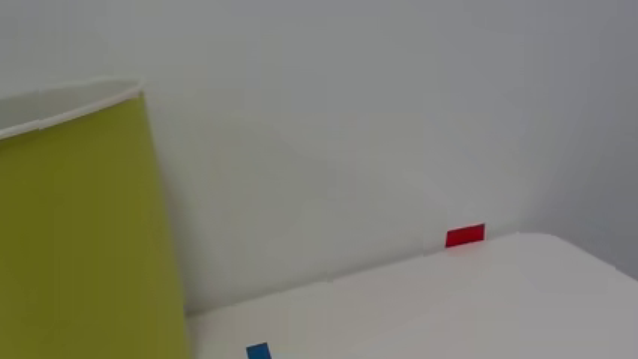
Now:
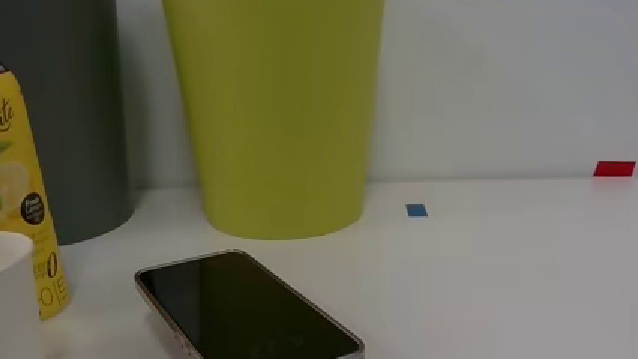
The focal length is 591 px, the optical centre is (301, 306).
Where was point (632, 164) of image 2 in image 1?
[482, 227]
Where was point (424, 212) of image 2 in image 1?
[267, 357]
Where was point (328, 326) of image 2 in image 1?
out of view
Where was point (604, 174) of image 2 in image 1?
[453, 244]
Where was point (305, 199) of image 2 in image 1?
out of view
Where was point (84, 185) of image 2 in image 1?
out of view
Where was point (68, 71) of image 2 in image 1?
out of view
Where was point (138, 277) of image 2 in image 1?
out of view
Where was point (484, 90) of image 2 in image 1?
[306, 187]
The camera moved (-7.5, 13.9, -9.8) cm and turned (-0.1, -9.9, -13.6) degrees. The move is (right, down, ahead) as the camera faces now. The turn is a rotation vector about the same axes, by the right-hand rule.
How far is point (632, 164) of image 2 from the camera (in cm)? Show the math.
In image 1: (482, 227)
Lens distortion: small
Corrected for the turn = (482, 227) rotated by (0.1, 9.9, 13.6) degrees = (615, 281)
Parallax in y = 281 - 164 = 117 px
Pixels from centre = 281 - 306 = -25 px
Depth = (focal length * move down - pixels from centre * move ahead) / parallax = (591 * 13.9 - (-25) * (-9.8)) / 117 = (8214.9 - 245) / 117 = 7969.9 / 117 = 68.1 cm
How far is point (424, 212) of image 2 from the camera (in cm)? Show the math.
In image 1: (267, 357)
Lens distortion: small
Corrected for the turn = (267, 357) rotated by (0.1, 9.9, 13.6) degrees = (357, 359)
Parallax in y = 359 - 212 = 147 px
Pixels from centre = 359 - 306 = 53 px
Depth = (focal length * move down - pixels from centre * move ahead) / parallax = (591 * 13.9 - 53 * (-9.8)) / 147 = (8214.9 - (-519.4)) / 147 = 8734.3 / 147 = 59.4 cm
